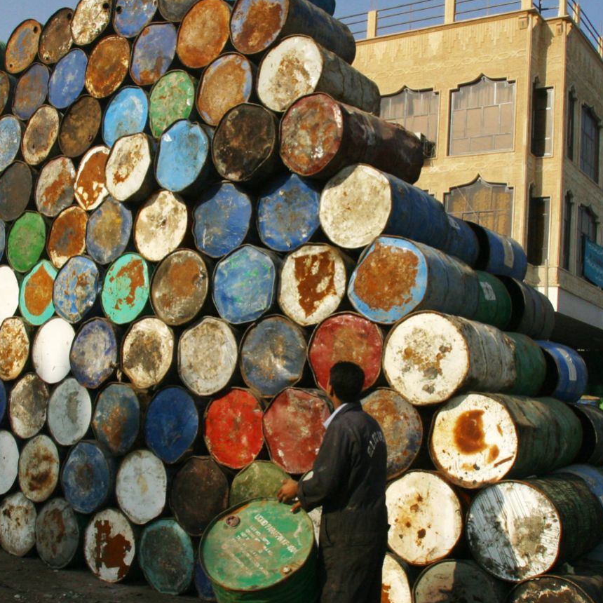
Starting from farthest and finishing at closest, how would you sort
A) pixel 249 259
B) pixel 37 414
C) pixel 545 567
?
pixel 37 414 → pixel 249 259 → pixel 545 567

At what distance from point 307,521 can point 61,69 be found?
17.4 feet

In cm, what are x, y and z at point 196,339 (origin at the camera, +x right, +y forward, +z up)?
(-77, 608, -28)

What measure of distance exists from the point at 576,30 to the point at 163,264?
18.1 m

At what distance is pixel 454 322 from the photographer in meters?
5.00

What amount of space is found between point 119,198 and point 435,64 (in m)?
16.9

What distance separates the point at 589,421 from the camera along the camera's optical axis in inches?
249

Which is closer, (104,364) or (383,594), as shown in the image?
(383,594)

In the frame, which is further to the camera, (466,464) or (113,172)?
(113,172)

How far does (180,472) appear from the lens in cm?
599

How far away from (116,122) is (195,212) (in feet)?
4.53

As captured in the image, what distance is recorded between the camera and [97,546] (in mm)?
6390

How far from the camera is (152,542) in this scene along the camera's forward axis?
6053 millimetres

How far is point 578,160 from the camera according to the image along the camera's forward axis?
2155 cm

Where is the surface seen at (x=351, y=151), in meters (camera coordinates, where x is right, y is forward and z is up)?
(0.34, 5.56, 1.01)

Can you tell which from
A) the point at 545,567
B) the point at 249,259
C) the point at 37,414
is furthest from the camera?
the point at 37,414

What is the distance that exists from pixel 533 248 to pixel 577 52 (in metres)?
5.37

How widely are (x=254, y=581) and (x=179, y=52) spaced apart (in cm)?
435

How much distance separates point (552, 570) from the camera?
463 centimetres

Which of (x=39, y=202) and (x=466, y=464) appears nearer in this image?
(x=466, y=464)

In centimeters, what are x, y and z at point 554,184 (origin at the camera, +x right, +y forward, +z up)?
(628, 2034, 290)

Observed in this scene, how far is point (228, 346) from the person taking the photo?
5.91 meters

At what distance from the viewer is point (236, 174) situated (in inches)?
233
